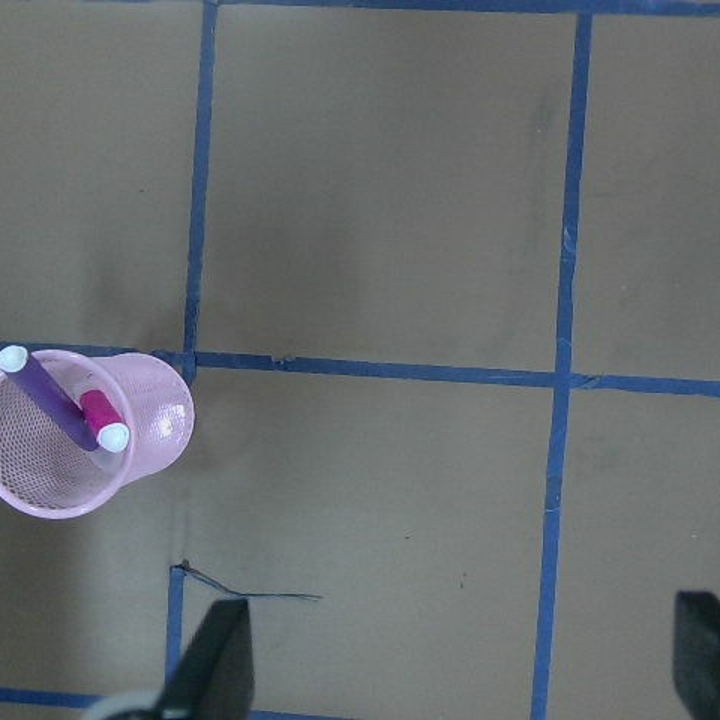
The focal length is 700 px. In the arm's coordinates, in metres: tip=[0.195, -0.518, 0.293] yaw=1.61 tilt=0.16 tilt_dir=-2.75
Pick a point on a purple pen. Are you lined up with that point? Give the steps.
Purple pen: at (15, 359)
Where the gripper would land: (453, 465)
Gap right in the picture ≈ -0.184 m
Gap up in the picture ≈ 0.068 m
Picture right, in the arm's axes = (cos(yaw), sin(yaw)) = (cos(1.61), sin(1.61)) = (-0.039, 0.999)
Picture up, in the arm's axes = (-sin(yaw), cos(yaw)) = (-0.999, -0.039)
Move = gap right * picture right + gap up * picture up = -0.184 * (-0.039, 0.999) + 0.068 * (-0.999, -0.039) = (-0.061, -0.186) m
Goal = tip + move = (0.195, -0.518) + (-0.061, -0.186) = (0.134, -0.704) m
Length of the move = sqrt((-0.061)^2 + (-0.186)^2) = 0.196 m
Lined up (within 0.02 m)? 0.196 >= 0.02, so no
